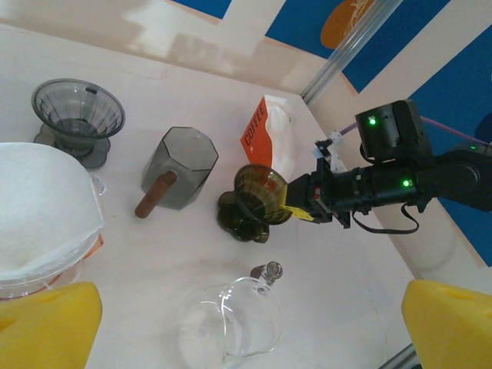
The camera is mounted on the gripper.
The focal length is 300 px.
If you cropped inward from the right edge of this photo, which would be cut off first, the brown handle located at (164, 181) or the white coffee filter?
The brown handle
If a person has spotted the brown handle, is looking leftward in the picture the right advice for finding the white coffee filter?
Yes
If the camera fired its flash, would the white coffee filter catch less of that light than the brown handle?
No
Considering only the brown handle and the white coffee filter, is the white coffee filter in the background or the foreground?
The foreground
